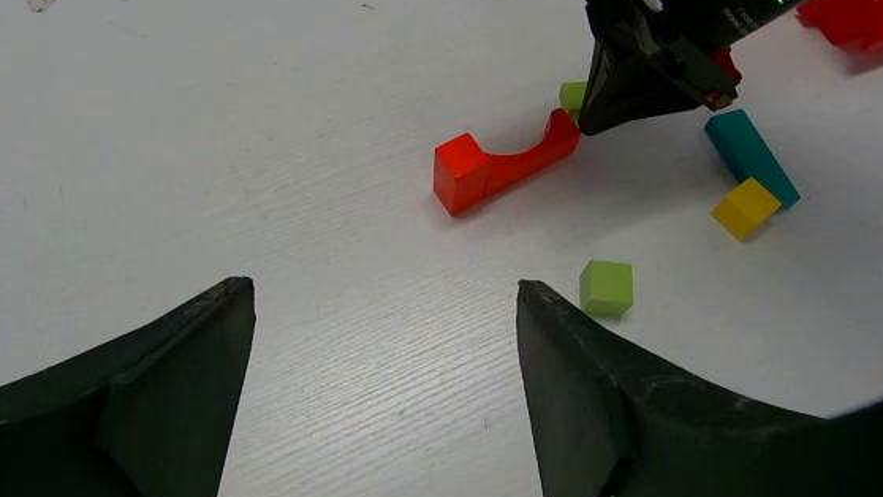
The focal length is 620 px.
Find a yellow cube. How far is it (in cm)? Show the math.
Position in the image: (744, 209)
Edge pixels: (727, 228), (766, 189)
Apparent span = sqrt((766 - 727)**2 + (228 - 189)**2) = 55 px
Real span ~ 3.3 cm
Depth = focal length * real span / apparent span = 620 * 3.3 / 55 = 37.2 cm
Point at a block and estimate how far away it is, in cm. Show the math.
Position in the image: (608, 280)
Edge pixels: (606, 261), (606, 315)
Apparent span = 315 - 261 = 54 px
Real span ~ 3.2 cm
Depth = focal length * real span / apparent span = 620 * 3.2 / 54 = 36.7 cm
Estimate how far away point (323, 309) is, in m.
0.385
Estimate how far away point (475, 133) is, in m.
0.440
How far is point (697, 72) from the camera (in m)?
0.319
